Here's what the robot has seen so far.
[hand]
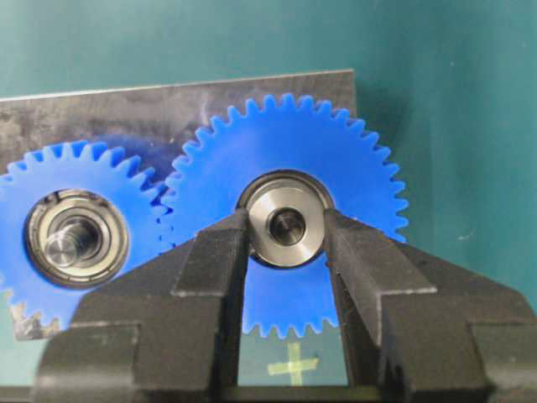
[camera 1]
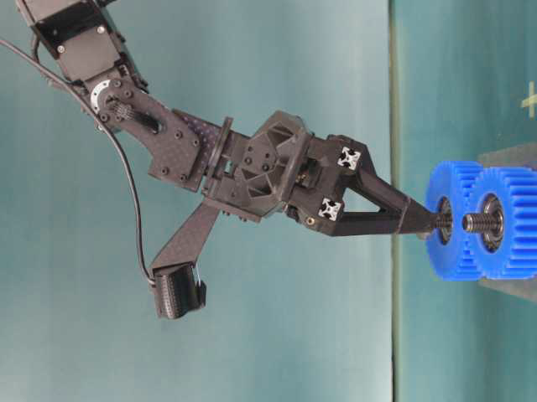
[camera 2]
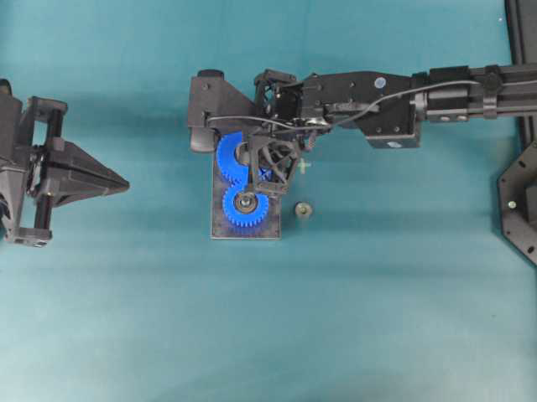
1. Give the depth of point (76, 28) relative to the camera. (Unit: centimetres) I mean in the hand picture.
approximately 23.2 cm
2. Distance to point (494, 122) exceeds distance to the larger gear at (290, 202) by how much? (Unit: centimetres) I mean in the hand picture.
approximately 6.6 cm
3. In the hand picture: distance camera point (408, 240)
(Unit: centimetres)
approximately 26.0 cm
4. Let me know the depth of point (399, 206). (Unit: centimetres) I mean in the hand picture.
approximately 18.7 cm
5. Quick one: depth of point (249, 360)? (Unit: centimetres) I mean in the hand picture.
approximately 26.7 cm
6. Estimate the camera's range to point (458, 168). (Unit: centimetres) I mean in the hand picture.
approximately 25.5 cm
